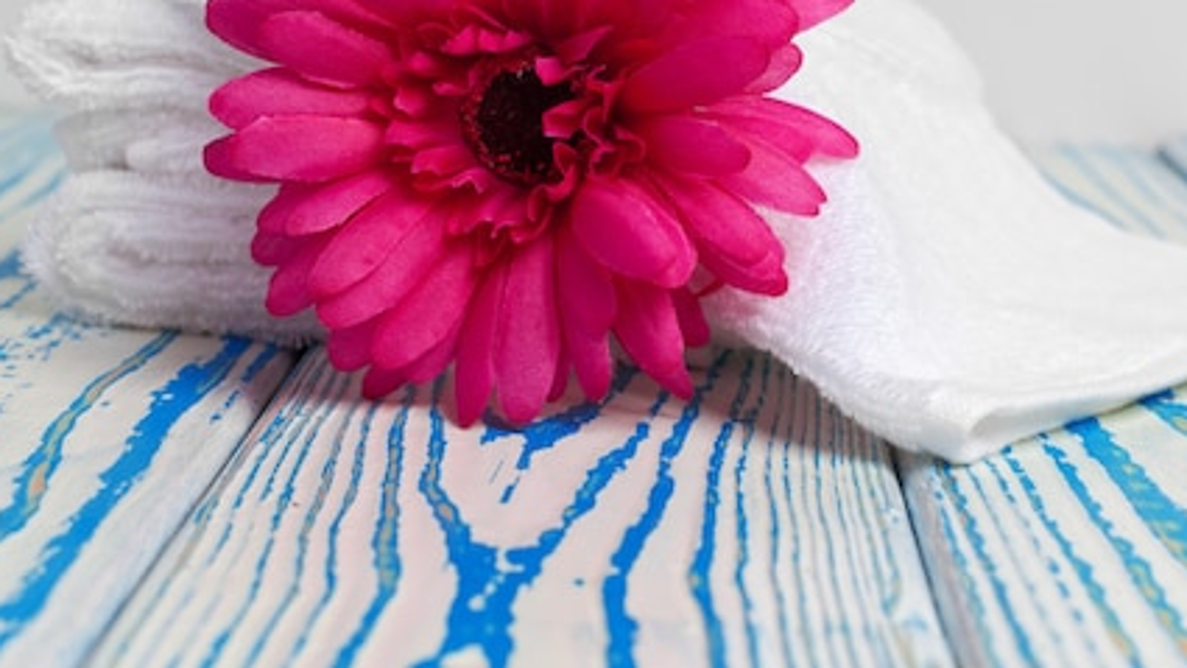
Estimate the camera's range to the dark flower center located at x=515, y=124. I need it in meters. about 0.536 meters
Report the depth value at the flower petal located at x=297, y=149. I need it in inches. about 20.9 inches
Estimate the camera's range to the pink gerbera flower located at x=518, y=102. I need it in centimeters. about 53.7 centimeters
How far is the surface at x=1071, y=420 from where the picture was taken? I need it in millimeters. about 561 millimeters
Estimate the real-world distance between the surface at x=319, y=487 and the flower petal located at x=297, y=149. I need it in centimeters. about 5.9 centimeters
